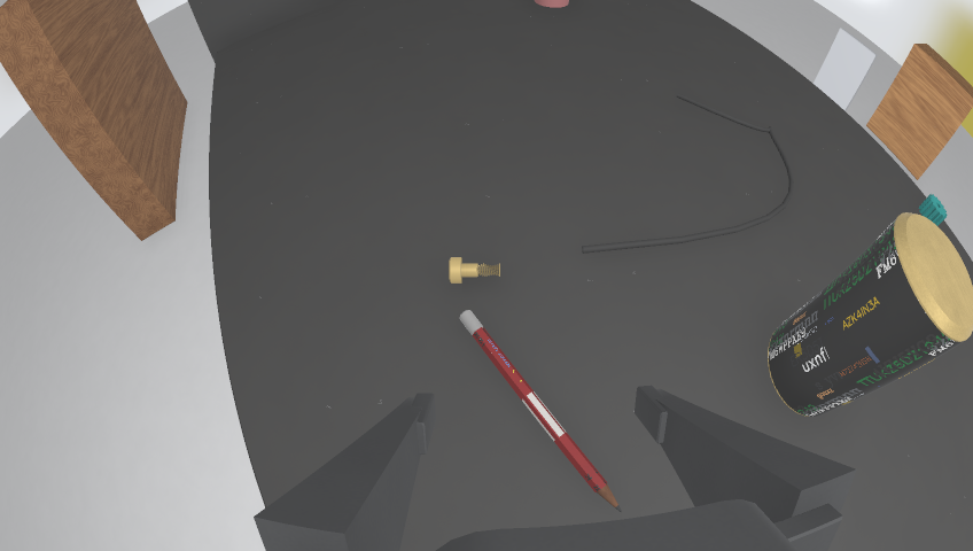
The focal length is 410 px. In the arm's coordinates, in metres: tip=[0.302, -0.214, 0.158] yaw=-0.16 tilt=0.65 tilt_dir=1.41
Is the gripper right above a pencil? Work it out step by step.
Pencil: at (538, 409)
Going straight down, the gripper lands at: (526, 431)
Gap right in the picture ~ 0.006 m
Gap up in the picture ~ 0.010 m
Picture right, in the arm's axes = (cos(yaw), sin(yaw)) = (cos(-0.16), sin(-0.16)) = (0.987, -0.159)
Picture up, in the arm's axes = (-sin(yaw), cos(yaw)) = (0.159, 0.987)
Move = gap right * picture right + gap up * picture up = 0.006 * (0.987, -0.159) + 0.010 * (0.159, 0.987) = (0.008, 0.009) m
Goal = tip + move = (0.302, -0.214) + (0.008, 0.009) = (0.310, -0.205) m
Length of the move = sqrt(0.008**2 + 0.009**2) = 0.012 m
Lined up (within 0.02 m)? 0.012 < 0.02, so yes
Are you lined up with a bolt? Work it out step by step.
Bolt: at (469, 270)
Going straight down, the gripper lands at: (526, 431)
Gap right in the picture ~ -0.027 m
Gap up in the picture ~ 0.088 m
Picture right, in the arm's axes = (cos(yaw), sin(yaw)) = (cos(-0.16), sin(-0.16)) = (0.987, -0.159)
Picture up, in the arm's axes = (-sin(yaw), cos(yaw)) = (0.159, 0.987)
Move = gap right * picture right + gap up * picture up = -0.027 * (0.987, -0.159) + 0.088 * (0.159, 0.987) = (-0.013, 0.091) m
Goal = tip + move = (0.302, -0.214) + (-0.013, 0.091) = (0.289, -0.123) m
Length of the move = sqrt((-0.013)**2 + 0.091**2) = 0.092 m
Lined up (within 0.02 m)? 0.092 >= 0.02, so no
